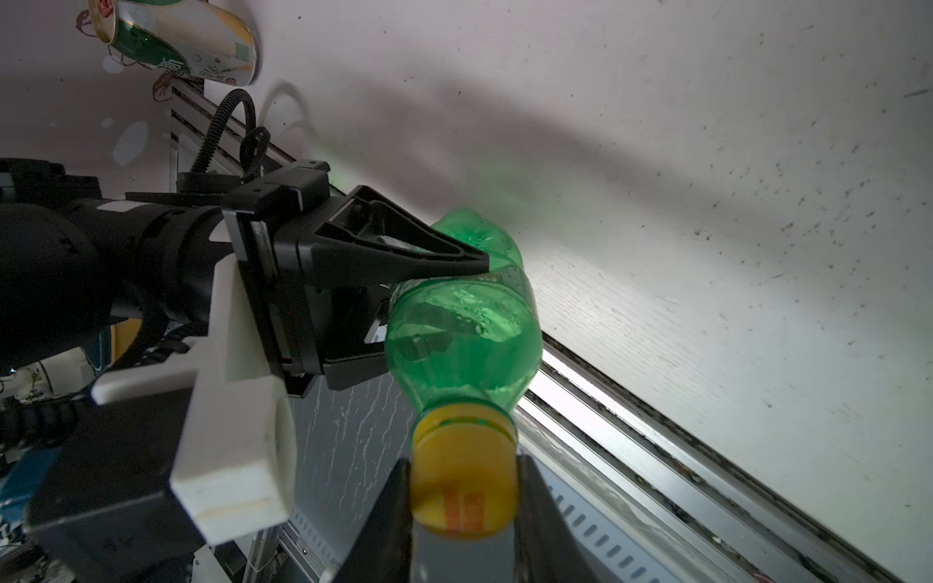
Q1. To make 'the green bottle at (464, 331) is ___ the camera than the yellow cap at (464, 470)' false, which would you put in the blank, closer to or farther from?
A1. closer to

Q2. A robot must reject the incorrect claim about distance to the camera. Which does it reject: the green bottle at (464, 331) is nearer or the yellow cap at (464, 470) is nearer?
A2. the green bottle is nearer

